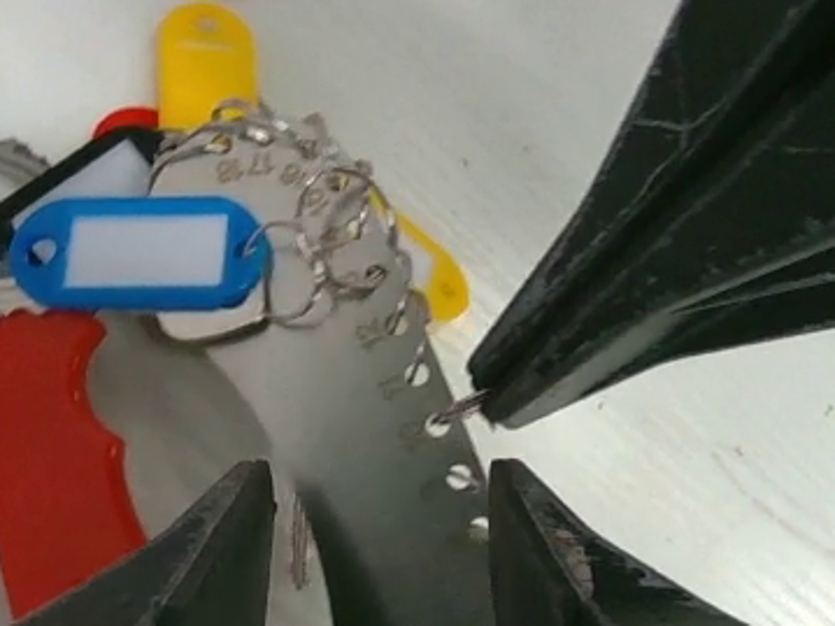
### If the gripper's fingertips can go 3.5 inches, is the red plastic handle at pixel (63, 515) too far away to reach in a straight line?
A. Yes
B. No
B

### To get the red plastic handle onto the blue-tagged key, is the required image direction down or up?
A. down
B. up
B

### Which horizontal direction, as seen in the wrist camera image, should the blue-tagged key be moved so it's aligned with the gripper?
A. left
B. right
B

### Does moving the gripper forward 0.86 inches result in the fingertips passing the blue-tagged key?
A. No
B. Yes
A

